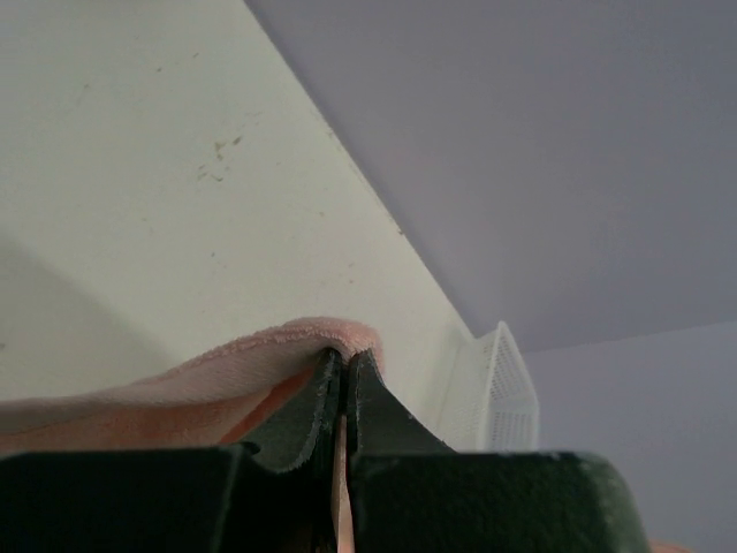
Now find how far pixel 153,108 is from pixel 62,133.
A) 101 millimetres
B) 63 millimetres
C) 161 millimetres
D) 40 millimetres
A

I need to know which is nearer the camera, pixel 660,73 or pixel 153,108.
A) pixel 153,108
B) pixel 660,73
A

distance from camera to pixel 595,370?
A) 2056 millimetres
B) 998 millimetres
B

